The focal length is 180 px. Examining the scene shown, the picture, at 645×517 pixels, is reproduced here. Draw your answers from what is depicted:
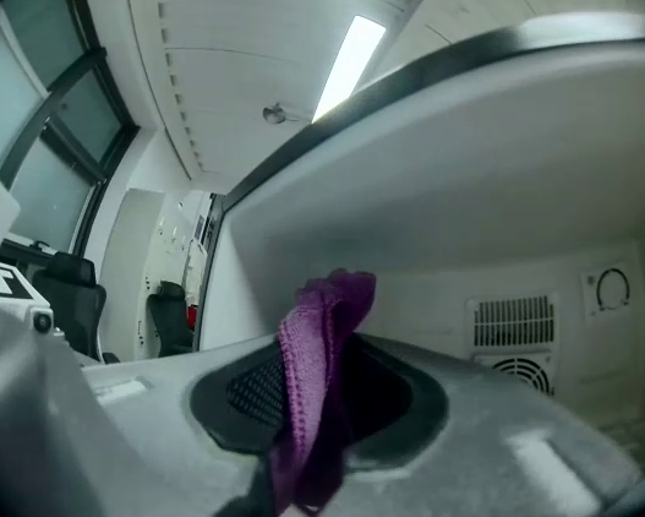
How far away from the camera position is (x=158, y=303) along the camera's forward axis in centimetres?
120.4

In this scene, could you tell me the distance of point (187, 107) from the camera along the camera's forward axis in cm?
129.8

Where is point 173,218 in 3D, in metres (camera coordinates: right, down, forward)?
(-1.394, -0.341, 1.424)

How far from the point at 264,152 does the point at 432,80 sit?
2.512m

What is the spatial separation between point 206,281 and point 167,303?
5.759 ft

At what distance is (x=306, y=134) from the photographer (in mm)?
67

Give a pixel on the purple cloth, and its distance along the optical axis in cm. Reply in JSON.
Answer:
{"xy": [320, 380], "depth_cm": 8.8}

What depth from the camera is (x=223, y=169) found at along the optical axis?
2391 mm

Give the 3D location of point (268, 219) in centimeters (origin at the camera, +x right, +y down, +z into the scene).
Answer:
(-3.3, -2.3, 10.7)

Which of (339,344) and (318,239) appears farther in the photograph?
(318,239)

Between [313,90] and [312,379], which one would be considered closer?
[312,379]

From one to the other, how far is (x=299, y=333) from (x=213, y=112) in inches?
91.70

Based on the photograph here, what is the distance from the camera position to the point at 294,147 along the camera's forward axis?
0.072 metres

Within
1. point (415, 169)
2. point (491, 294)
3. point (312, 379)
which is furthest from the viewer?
point (491, 294)

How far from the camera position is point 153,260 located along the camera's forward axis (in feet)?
3.872

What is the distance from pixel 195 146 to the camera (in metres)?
1.887

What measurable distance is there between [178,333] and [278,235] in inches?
70.47

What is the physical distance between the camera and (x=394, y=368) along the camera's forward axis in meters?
0.069

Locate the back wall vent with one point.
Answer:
[515, 322]
